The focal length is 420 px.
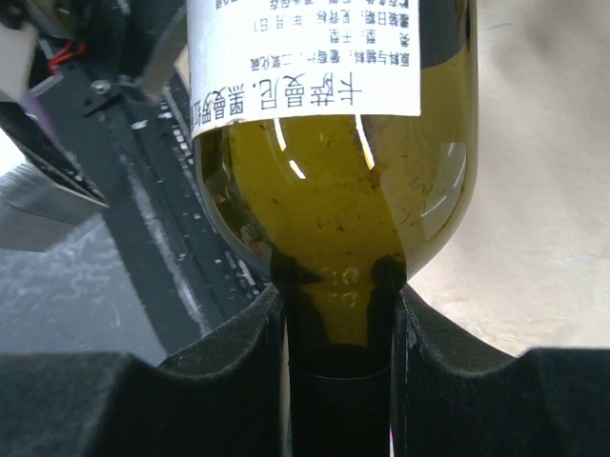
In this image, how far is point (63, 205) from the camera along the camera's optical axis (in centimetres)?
11.4

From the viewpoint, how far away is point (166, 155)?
0.411 meters

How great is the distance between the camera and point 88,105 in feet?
1.403

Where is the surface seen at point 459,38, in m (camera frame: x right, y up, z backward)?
(0.035, 0.043, -0.091)

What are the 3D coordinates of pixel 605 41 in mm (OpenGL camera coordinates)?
(243, 152, -312)

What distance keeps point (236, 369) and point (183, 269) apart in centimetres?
35.2

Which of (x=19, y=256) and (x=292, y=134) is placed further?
(x=19, y=256)

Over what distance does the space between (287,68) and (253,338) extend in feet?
0.177

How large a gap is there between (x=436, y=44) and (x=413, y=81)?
1.1 centimetres

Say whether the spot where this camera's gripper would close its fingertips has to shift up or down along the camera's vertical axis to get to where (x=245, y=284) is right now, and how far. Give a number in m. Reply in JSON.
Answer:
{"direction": "down", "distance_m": 0.034}

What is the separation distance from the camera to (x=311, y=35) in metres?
0.079

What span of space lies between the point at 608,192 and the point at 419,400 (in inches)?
12.99

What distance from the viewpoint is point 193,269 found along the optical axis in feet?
1.315

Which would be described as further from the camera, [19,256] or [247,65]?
[19,256]

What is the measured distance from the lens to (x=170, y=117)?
1.350ft

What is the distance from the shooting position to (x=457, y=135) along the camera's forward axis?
0.093 meters

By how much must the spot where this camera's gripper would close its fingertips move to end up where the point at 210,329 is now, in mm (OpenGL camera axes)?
(-100, -77, -245)

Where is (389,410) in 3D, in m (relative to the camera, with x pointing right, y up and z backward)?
(0.023, -0.050, -0.112)

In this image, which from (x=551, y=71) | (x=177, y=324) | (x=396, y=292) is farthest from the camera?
(x=177, y=324)

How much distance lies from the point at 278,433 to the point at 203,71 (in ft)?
0.291

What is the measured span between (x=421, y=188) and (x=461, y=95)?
0.025m

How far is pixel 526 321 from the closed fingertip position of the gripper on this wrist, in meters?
0.255

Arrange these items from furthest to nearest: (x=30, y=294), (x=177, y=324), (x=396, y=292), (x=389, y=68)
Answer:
(x=30, y=294), (x=177, y=324), (x=396, y=292), (x=389, y=68)

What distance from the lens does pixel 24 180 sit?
9.9cm

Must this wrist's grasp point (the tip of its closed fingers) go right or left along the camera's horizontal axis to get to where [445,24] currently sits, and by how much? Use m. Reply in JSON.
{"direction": "right", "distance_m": 0.017}

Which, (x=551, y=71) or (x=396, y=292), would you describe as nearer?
(x=396, y=292)

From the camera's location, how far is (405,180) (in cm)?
8.6
